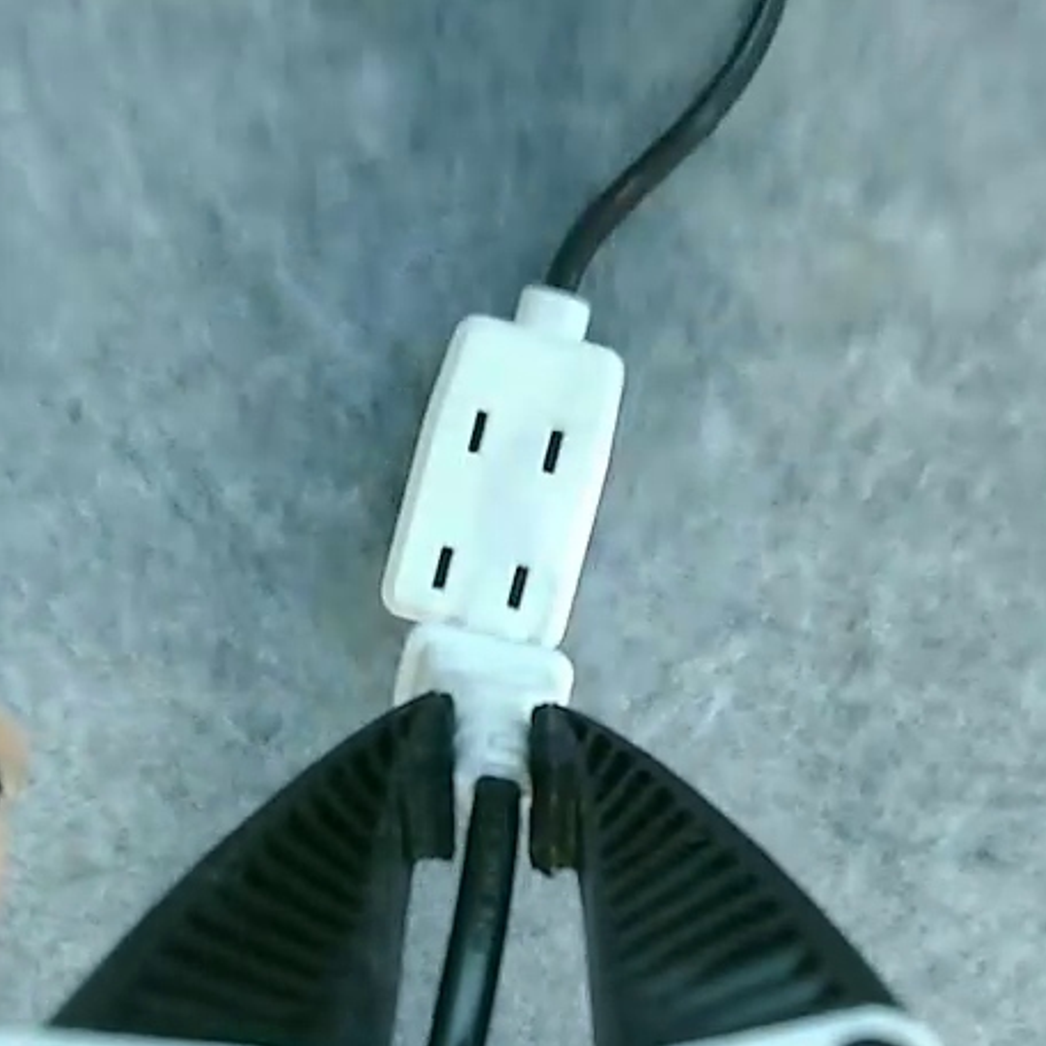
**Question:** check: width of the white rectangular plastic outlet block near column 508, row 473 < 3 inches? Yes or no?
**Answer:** yes

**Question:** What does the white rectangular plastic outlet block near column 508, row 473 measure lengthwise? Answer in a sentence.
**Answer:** I'd say 2.1 inches.

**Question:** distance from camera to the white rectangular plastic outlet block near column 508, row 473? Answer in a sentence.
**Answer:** It's roughly 6.3 inches from the lens.

